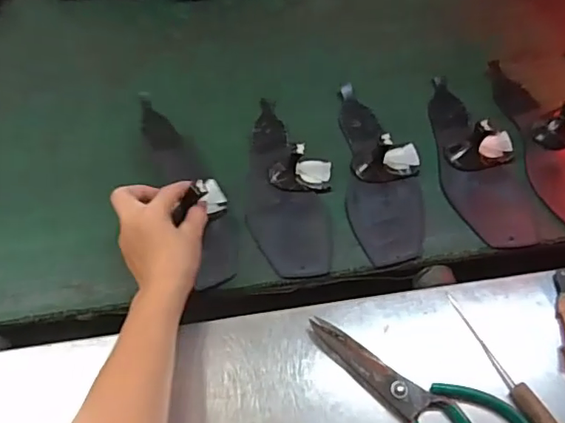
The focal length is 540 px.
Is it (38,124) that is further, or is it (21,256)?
(38,124)

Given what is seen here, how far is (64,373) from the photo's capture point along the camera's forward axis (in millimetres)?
514

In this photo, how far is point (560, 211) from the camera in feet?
1.92

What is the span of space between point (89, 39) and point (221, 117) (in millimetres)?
261

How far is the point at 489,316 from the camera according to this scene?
1.669 feet

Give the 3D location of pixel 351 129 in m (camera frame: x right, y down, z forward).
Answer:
(0.085, -0.102, 0.663)

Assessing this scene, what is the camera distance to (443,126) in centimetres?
66.6

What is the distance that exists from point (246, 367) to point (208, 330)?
0.05 m

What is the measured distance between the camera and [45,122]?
26.59 inches

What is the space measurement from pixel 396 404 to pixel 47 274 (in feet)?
1.25

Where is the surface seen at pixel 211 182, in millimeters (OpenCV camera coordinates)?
(-79, -33, 604)

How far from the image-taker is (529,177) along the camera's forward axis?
61.6 cm

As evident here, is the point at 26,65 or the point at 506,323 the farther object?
the point at 26,65

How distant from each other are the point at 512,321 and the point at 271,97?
1.273 feet

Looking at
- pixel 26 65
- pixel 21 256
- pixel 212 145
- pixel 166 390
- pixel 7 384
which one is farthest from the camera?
pixel 26 65

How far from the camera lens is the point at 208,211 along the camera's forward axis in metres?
0.58

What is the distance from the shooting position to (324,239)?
1.893ft

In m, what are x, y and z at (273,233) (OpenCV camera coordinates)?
(-0.010, 0.024, 0.586)

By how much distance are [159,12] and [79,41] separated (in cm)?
12.9

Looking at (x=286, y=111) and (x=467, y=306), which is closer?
(x=467, y=306)

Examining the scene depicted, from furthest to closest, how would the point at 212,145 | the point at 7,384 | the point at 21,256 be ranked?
the point at 212,145
the point at 21,256
the point at 7,384

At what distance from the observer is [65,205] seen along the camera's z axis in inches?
24.17

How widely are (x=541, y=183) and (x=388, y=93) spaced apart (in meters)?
0.21
